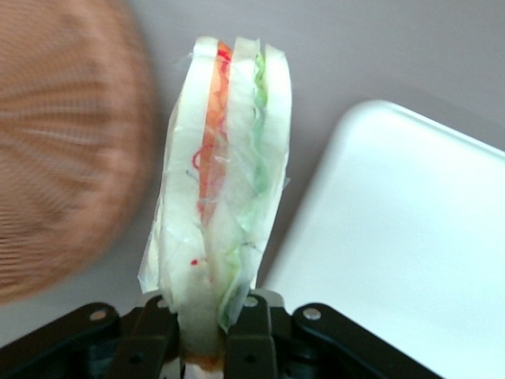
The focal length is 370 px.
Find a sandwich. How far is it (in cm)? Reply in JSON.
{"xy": [224, 187], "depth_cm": 11.4}
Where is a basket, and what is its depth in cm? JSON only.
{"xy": [23, 130], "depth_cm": 28.8}
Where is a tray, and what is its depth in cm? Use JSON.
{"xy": [415, 246], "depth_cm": 31.9}
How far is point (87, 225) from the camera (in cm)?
27.4
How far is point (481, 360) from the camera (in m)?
0.34
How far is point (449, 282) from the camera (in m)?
0.33
